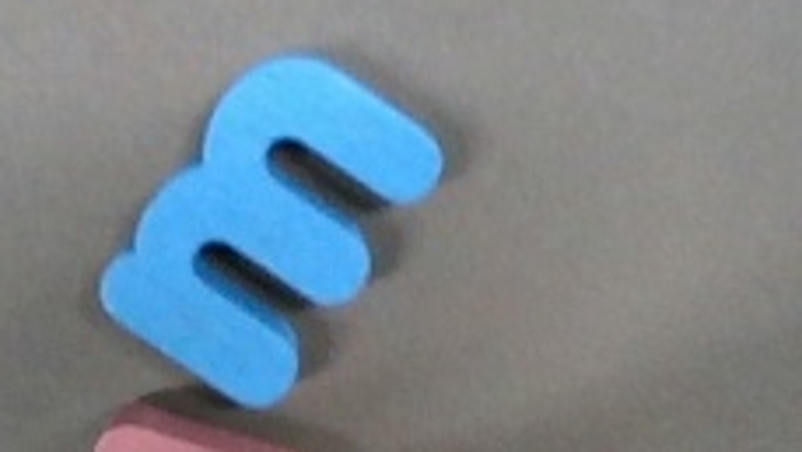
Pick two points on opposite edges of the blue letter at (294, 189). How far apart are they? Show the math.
Actual span ≈ 3.8 cm
Edges: (172, 363), (368, 85)
Span in the image = sqrt((368 - 172)^2 + (363 - 85)^2) = 340 px
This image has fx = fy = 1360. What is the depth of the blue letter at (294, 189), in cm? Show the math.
Depth = focal length * actual span / span in the image = 1360 * 3.8 / 340 = 15.2 cm
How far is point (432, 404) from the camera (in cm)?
15.8
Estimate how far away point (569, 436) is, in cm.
15.8
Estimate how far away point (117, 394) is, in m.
0.159
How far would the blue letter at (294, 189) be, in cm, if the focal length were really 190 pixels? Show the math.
Depth = focal length * actual span / span in the image = 190 * 3.8 / 340 = 2.1 cm
